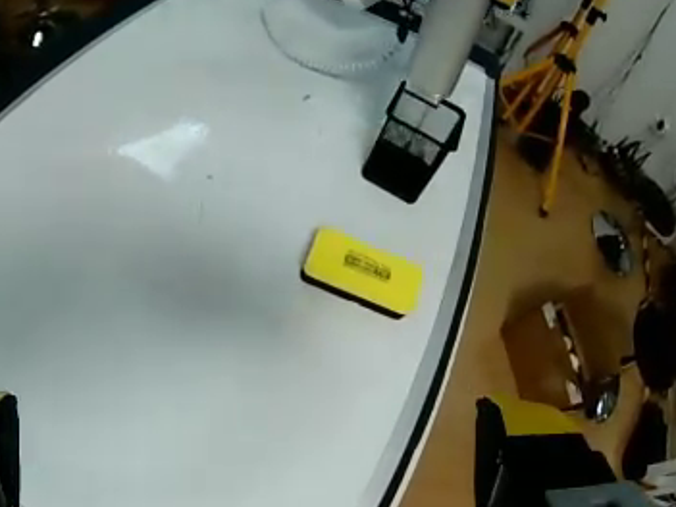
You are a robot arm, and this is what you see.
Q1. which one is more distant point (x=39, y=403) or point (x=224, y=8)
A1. point (x=224, y=8)

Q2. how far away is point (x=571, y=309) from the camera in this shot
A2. 55.7 inches

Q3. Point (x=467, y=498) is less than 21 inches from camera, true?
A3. no

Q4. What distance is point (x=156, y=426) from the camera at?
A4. 10.9 inches

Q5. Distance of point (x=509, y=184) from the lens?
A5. 69.2 inches

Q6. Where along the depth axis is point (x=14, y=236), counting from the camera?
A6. 12.0 inches

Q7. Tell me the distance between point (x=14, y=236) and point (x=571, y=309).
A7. 66.5 inches

